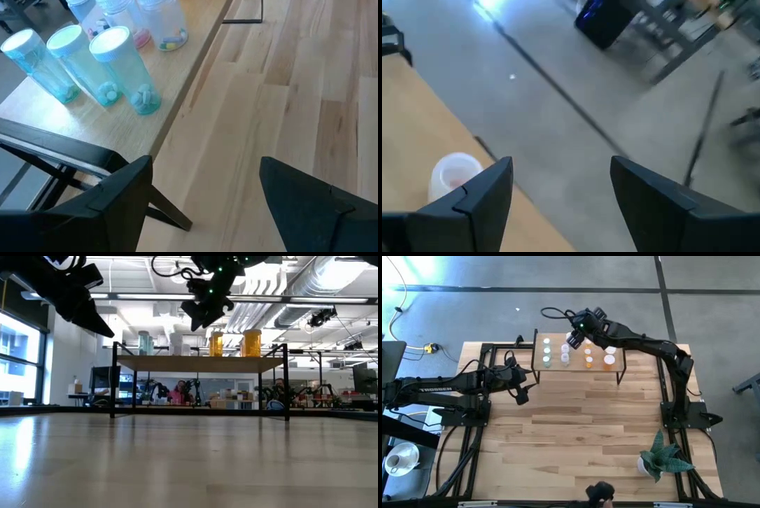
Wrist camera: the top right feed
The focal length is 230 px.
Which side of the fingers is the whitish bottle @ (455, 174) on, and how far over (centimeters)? left by 6.6
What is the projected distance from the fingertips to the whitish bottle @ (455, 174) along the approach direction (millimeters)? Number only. 28
